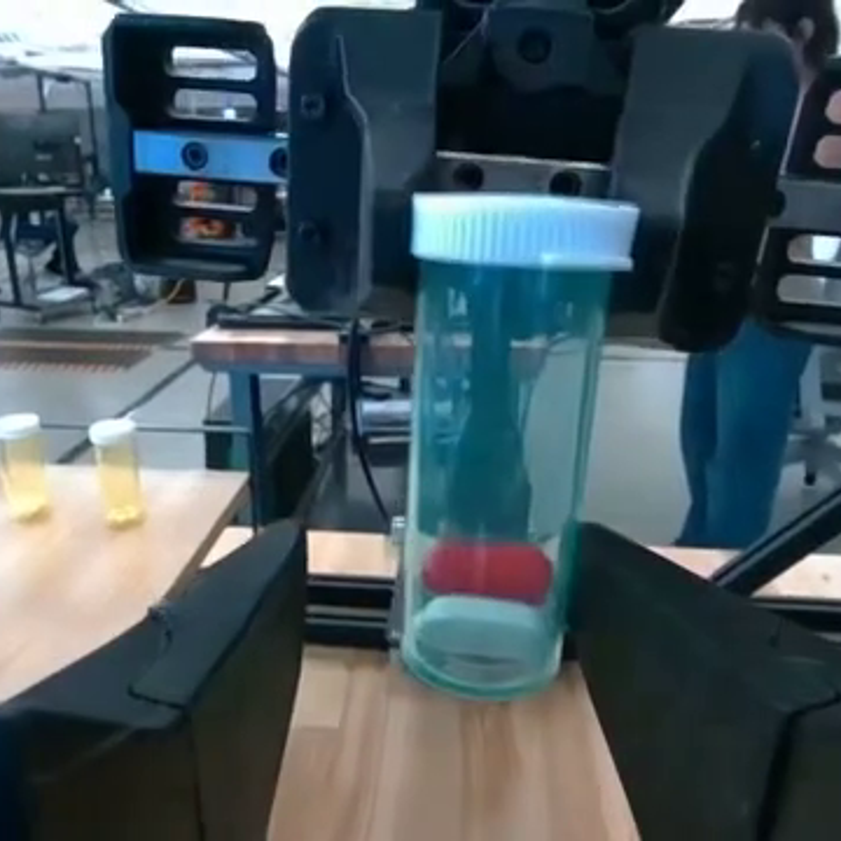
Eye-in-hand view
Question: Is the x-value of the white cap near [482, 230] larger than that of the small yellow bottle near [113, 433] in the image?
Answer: yes

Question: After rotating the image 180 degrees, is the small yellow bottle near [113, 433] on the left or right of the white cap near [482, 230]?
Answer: right

